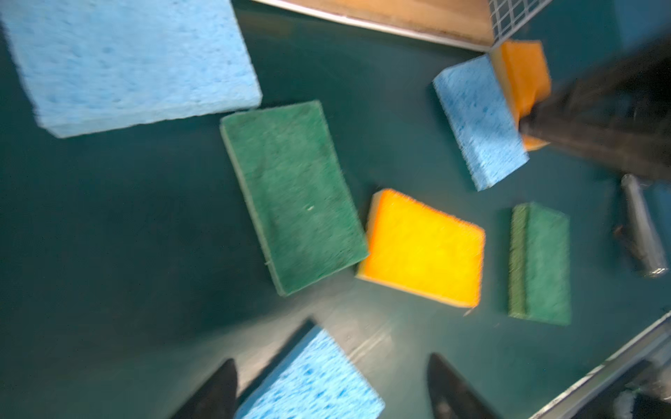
Between pixel (539, 278) and the blue sponge at pixel (311, 377), the lens is nearest to the blue sponge at pixel (311, 377).
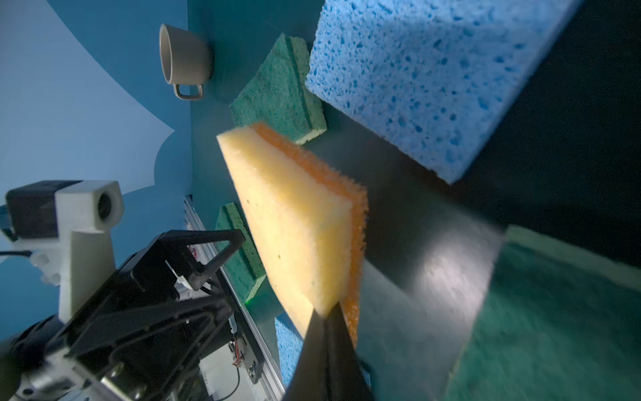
Between pixel (524, 299) and pixel (342, 386), the lens is nearest to pixel (342, 386).
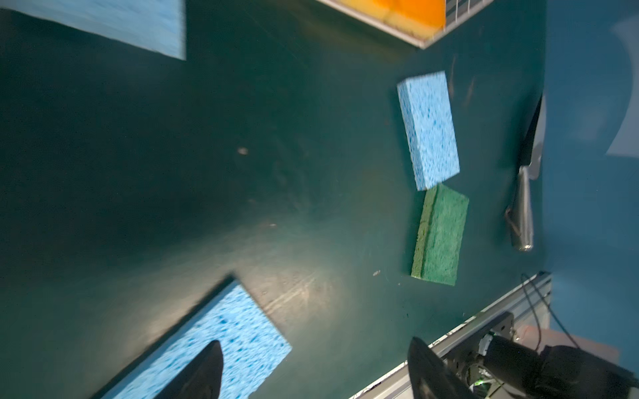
Between the metal utensil at pixel (523, 207) and pixel (358, 381), the lens is nearest to pixel (358, 381).
